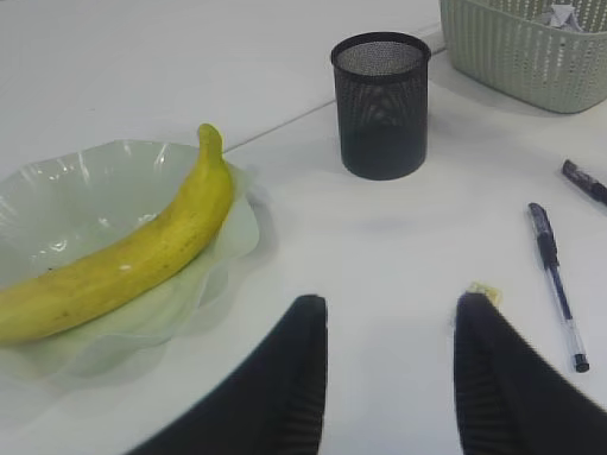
- Does moving the banana to the image centre require decreasing its x-coordinate?
A. yes
B. no
- B
- Nudging the banana sideways with fingers on its right side in the camera's view: away from the gripper or toward the gripper?
A. away from the gripper
B. toward the gripper
- A
